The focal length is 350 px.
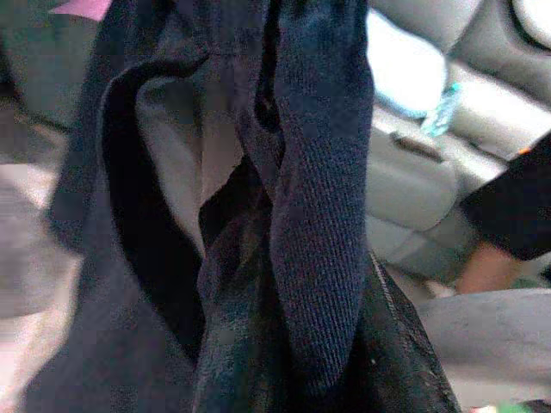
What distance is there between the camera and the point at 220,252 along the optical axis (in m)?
0.097

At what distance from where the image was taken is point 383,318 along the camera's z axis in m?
0.059

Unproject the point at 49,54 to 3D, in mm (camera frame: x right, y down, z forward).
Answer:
(-577, -386, 874)

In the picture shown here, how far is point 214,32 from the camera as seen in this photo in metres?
0.107

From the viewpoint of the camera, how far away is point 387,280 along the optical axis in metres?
0.068

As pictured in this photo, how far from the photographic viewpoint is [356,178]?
0.060 m

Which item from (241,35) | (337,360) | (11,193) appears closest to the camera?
(337,360)

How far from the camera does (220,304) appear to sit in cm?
6.6

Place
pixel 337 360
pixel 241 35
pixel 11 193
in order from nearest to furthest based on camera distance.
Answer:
pixel 337 360 → pixel 241 35 → pixel 11 193

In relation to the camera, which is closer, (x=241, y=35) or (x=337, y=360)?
(x=337, y=360)

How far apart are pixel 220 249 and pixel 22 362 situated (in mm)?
816

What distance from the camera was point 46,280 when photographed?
2.641ft

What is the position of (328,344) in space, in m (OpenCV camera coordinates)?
(0.008, 0.022, 0.056)

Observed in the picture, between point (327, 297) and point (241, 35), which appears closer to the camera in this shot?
point (327, 297)

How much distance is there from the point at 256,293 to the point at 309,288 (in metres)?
0.011

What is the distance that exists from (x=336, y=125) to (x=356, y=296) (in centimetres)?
3.0

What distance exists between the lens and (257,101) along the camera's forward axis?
0.079m

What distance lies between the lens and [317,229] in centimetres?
5.8

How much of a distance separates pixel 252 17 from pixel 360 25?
26mm

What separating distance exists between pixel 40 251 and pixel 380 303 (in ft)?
3.215

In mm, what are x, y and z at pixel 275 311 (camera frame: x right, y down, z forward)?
(0, 18, 60)

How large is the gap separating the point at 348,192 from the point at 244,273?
26mm

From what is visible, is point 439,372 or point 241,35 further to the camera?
point 241,35
